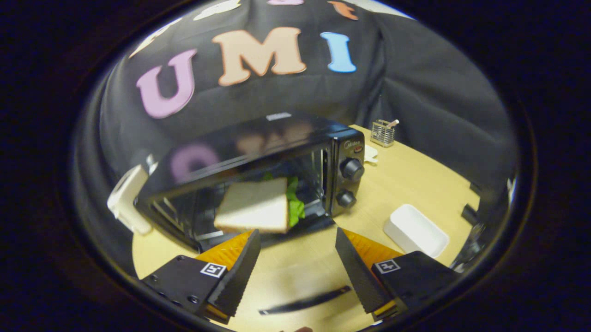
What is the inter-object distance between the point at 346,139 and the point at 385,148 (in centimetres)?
44.6

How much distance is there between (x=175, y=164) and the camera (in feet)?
0.588

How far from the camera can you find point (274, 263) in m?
0.212

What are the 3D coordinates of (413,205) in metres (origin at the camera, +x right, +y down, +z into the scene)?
(0.270, 0.091, 0.271)

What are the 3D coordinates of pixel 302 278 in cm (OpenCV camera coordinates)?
(0.6, 19.4, 18.3)

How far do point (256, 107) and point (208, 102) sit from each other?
198 mm

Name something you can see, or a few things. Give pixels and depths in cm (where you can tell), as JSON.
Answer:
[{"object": "small wire basket", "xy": [382, 133]}, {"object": "wire rack", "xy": [203, 216]}, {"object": "black toaster oven", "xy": [258, 152], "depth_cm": 16.8}, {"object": "sandwich", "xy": [254, 205], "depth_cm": 19.7}, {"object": "tabletop", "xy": [406, 184], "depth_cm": 34.2}, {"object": "white rectangular tray", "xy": [418, 230], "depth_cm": 18.0}]

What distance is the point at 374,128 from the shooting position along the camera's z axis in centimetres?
54.6

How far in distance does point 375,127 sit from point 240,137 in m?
0.529

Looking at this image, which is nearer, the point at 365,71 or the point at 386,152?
the point at 386,152

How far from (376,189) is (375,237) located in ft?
0.510

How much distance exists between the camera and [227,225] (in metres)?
0.170

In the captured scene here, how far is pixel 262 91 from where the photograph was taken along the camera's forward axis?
505 millimetres

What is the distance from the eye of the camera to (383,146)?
20.92 inches

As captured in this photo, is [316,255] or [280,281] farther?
[316,255]

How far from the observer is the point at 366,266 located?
7.0cm

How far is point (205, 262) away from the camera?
0.210 feet

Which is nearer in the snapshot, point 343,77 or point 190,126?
point 190,126
